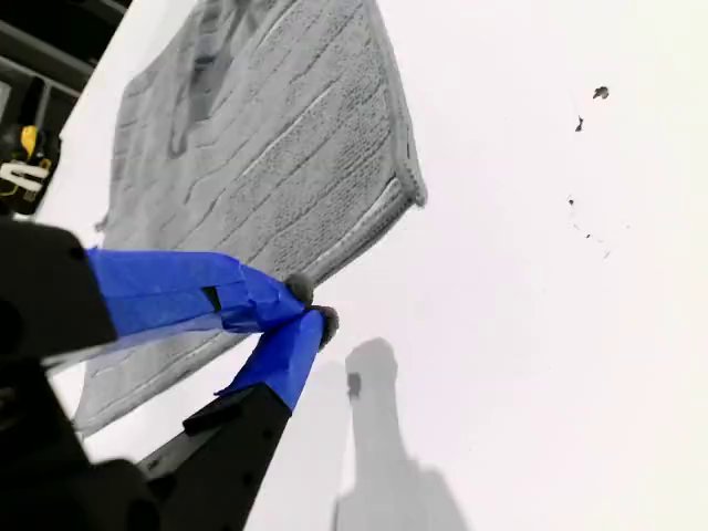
Input: How far off is the spot at pixel (602, 158) from whoever took this picture?
Output: The camera is 11.8 centimeters from the spot at pixel (602, 158).
Input: Which object, the spot at pixel (472, 261) or the spot at pixel (657, 446), has more distance to the camera?
Output: The spot at pixel (472, 261), it's more distant.
Input: What is the direct line distance between the spot at pixel (387, 510) and the spot at pixel (685, 372)?
Output: That's roughly 7.9 centimeters.
Input: Tell me how far into the scene the spot at pixel (387, 510) sits, measured from the camera.
Output: Somewhere near 13.2 centimeters.
Input: Which one is closer up, the spot at pixel (459, 422) or the spot at pixel (685, 372)?
Output: The closer one is the spot at pixel (685, 372).
Input: Check whether the distance from the camera to the spot at pixel (665, 491) is below 17 centimeters. Answer yes or no.
Output: yes
